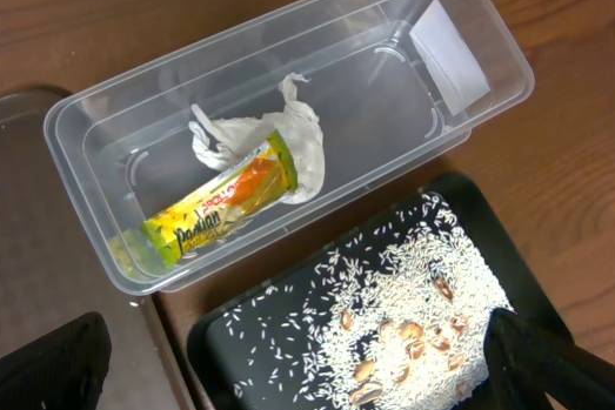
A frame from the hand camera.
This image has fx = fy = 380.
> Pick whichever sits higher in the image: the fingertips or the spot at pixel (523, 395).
In the image, the fingertips appear higher than the spot at pixel (523, 395).
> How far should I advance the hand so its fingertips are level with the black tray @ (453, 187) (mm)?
About 261 mm.
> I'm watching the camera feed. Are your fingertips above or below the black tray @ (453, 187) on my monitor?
The fingertips appear below the black tray @ (453, 187) in the photo.
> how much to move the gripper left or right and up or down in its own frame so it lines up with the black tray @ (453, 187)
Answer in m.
The sideways and vertical offset from the gripper's axis to the black tray @ (453, 187) is 0.15 m to the right and 0.06 m down.
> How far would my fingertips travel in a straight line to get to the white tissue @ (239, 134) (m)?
About 0.25 m.
